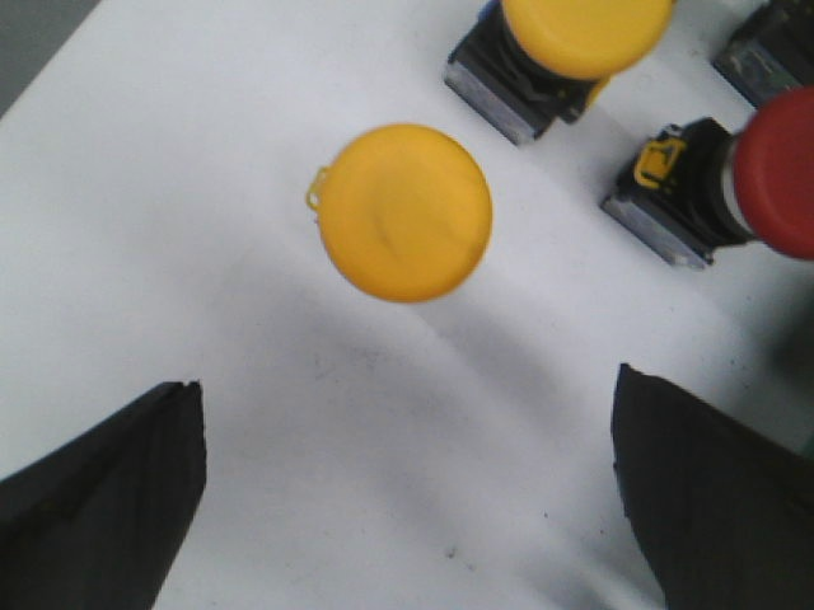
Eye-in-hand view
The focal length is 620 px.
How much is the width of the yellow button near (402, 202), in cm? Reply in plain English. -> The real width of the yellow button near (402, 202) is roughly 3.7cm.
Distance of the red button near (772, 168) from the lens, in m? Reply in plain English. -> The depth of the red button near (772, 168) is 0.139m.
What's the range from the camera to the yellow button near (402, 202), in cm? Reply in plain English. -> The distance between the lens and the yellow button near (402, 202) is 13.3cm.
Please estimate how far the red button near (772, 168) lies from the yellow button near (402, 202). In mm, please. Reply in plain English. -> Measured in 3D, the distance from the red button near (772, 168) to the yellow button near (402, 202) is 83mm.
